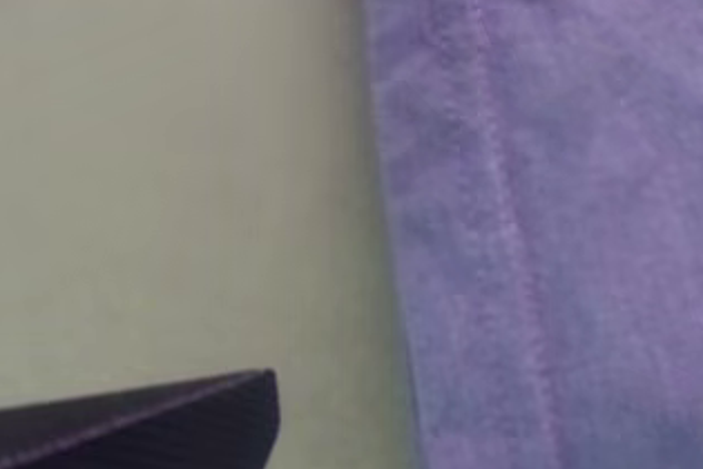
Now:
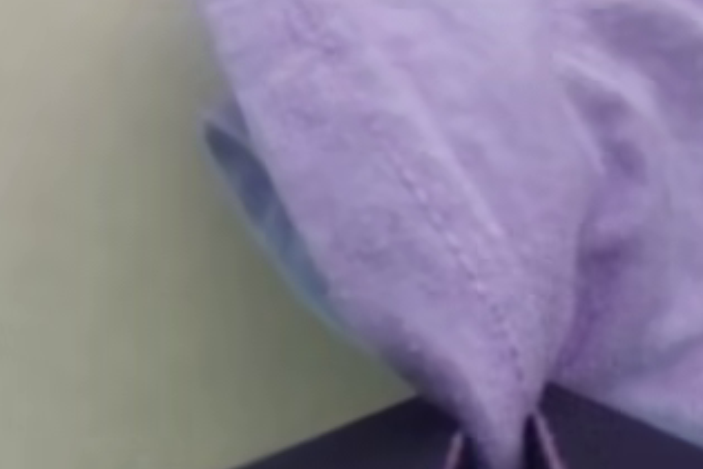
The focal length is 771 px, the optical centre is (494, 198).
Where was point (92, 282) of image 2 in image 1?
[282, 210]
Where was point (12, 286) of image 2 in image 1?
[194, 218]
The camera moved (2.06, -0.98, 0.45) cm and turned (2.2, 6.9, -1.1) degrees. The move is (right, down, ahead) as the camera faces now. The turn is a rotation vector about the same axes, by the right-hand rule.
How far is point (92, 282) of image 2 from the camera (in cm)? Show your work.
In image 1: (282, 210)
Lens distortion: too large to triangulate
Estimated depth ≈ 14.0 cm
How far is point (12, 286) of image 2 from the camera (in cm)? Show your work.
In image 1: (194, 218)
Lens distortion: too large to triangulate
Estimated depth ≈ 13.4 cm
